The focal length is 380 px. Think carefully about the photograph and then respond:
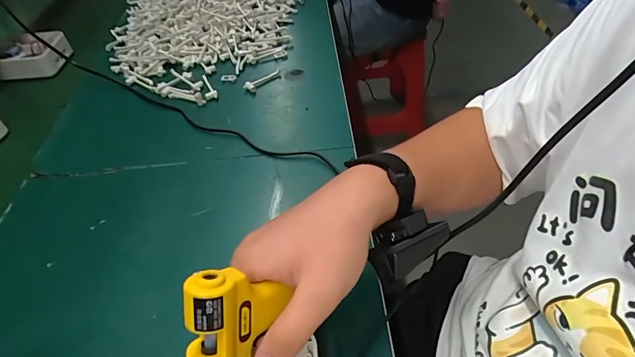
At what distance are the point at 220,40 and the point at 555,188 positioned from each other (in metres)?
0.588

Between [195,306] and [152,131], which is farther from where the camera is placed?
[152,131]

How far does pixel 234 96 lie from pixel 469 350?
46.5cm

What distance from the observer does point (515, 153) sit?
1.178ft

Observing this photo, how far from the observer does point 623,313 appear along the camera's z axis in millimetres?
238

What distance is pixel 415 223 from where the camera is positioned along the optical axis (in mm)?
305

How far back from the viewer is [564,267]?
0.285 m

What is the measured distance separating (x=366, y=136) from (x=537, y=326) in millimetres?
1107

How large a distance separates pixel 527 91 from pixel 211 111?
0.424 meters

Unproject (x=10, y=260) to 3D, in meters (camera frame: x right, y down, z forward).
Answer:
(-0.338, 0.091, 0.416)

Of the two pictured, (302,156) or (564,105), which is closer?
(564,105)

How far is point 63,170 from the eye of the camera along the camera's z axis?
507mm

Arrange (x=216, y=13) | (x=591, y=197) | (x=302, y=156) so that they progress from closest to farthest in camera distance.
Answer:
(x=591, y=197), (x=302, y=156), (x=216, y=13)

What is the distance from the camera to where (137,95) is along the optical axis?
612mm

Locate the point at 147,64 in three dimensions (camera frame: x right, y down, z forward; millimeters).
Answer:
(-296, -197, 657)

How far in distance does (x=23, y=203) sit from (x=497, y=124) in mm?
559

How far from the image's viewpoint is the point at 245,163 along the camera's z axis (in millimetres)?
496

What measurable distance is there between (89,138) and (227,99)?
20.1 centimetres

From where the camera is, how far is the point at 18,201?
0.480 m

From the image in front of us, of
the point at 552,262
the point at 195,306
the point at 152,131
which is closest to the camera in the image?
the point at 195,306

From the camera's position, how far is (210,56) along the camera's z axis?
26.21 inches

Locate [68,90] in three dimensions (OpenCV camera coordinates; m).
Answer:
(-0.420, -0.148, 0.638)

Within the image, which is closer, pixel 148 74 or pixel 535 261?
pixel 535 261
